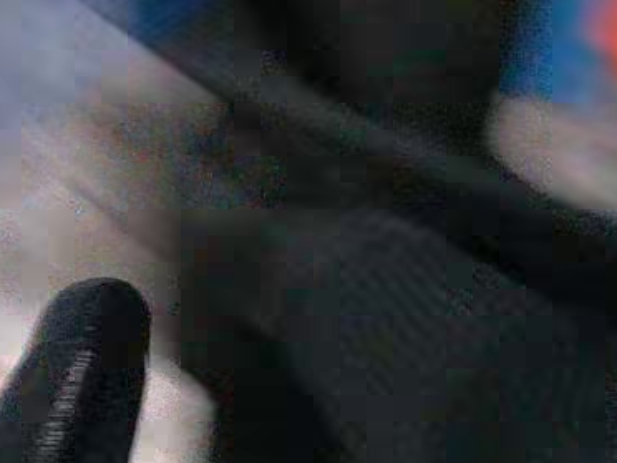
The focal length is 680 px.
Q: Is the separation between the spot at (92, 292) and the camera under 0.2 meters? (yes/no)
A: Yes
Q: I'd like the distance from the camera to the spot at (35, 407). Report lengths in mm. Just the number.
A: 62
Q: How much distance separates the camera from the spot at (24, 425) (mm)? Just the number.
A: 60
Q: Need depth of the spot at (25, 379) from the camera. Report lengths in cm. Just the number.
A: 6.7
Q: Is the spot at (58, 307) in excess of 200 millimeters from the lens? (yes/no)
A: No
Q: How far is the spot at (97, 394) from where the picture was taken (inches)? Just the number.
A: 2.7
